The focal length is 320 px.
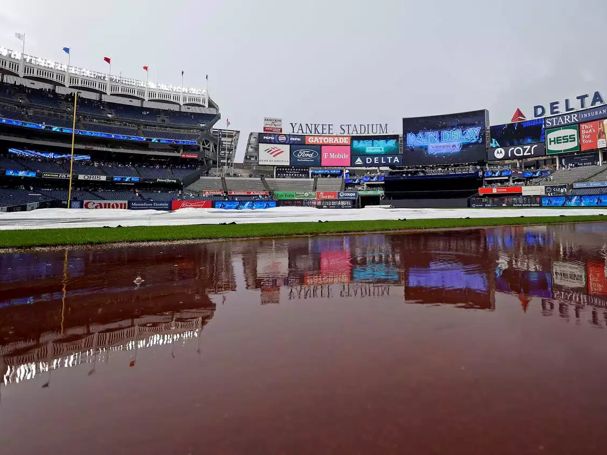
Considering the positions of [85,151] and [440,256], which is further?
[85,151]

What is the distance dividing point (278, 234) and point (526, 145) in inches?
2222

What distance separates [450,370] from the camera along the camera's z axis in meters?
2.62

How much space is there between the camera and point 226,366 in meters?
2.76

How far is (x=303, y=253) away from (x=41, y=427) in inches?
305

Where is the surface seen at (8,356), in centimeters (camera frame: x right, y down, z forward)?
(-285, 124, 306)

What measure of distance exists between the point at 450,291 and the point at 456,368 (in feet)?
9.08

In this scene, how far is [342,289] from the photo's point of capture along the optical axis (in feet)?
17.8

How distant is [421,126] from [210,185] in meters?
38.9

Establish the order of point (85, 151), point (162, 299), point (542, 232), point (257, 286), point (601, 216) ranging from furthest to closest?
point (85, 151)
point (601, 216)
point (542, 232)
point (257, 286)
point (162, 299)

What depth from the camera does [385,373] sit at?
259 cm

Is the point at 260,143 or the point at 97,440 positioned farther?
the point at 260,143

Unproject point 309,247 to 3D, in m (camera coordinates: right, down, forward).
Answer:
(0.22, 0.67, 10.87)

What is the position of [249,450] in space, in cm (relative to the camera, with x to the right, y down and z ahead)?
(-30, 125, 178)

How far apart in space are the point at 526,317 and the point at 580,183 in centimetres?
5613

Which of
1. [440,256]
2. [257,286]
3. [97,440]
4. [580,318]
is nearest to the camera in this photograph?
[97,440]

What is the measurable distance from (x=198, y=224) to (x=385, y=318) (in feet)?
58.1

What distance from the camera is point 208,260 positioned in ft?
27.7

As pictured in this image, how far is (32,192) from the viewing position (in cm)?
4210

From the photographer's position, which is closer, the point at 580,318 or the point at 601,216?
the point at 580,318

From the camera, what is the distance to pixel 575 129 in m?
50.8

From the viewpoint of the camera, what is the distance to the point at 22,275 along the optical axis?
21.2 feet

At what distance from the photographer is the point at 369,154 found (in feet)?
209
